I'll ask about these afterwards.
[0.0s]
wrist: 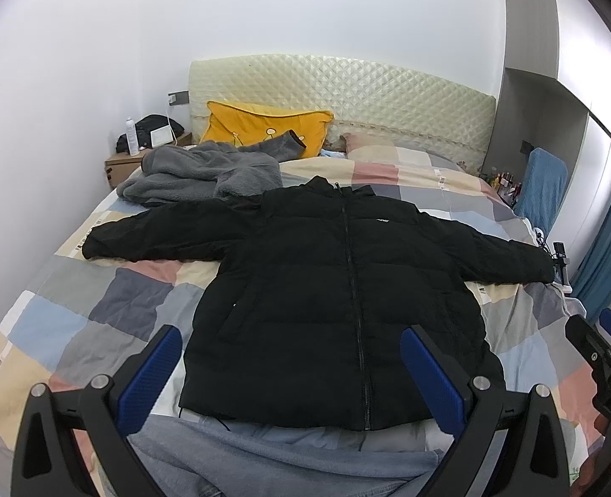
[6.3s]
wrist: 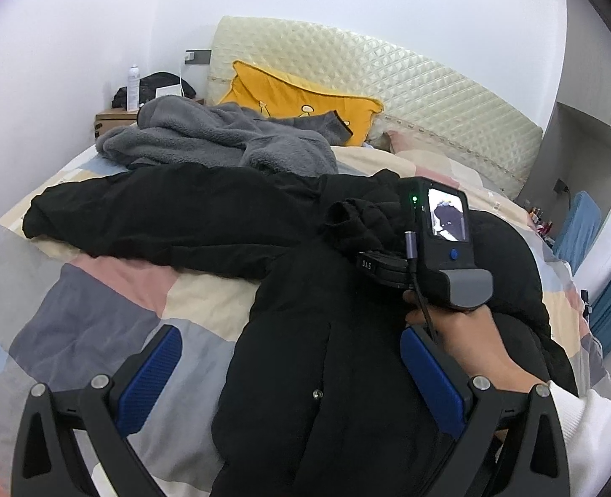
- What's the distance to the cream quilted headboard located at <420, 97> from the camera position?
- 92.1 cm.
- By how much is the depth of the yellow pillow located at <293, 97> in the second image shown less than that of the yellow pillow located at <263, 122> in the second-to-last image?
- 24.8 cm.
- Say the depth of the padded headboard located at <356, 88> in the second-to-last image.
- 110.9 cm.
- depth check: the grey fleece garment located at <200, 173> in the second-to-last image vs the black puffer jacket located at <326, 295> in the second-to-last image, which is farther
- The grey fleece garment.
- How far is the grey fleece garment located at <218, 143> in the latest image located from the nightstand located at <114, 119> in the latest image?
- 76.4 cm.
